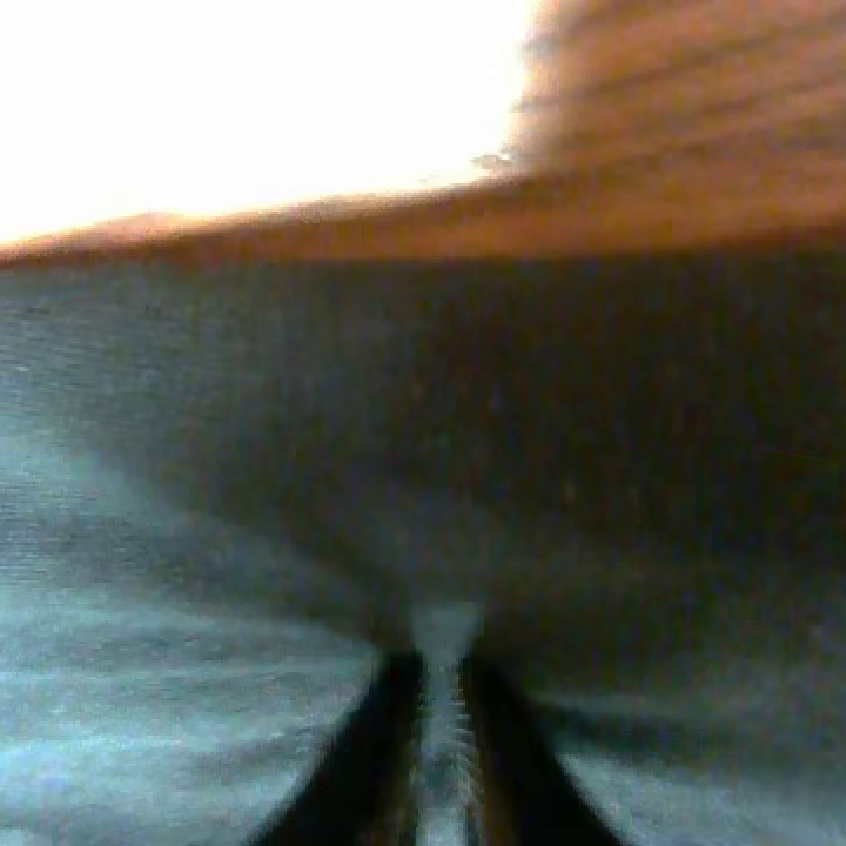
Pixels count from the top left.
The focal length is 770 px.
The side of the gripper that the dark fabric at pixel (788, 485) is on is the right.
